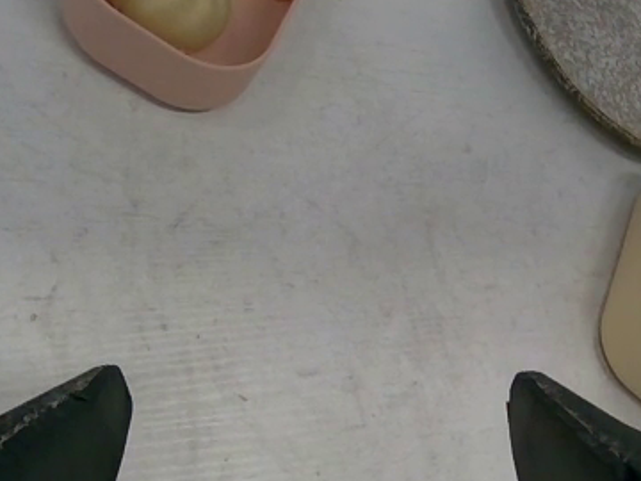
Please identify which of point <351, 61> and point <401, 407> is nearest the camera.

Point <401, 407>

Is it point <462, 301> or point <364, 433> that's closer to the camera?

Point <364, 433>

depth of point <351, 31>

Around 17.6 in

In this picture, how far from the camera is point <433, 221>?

Around 16.2 in

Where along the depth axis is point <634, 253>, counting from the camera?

Around 17.9 in

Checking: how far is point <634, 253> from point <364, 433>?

Around 9.3 in

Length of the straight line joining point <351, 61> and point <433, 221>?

Around 4.4 in

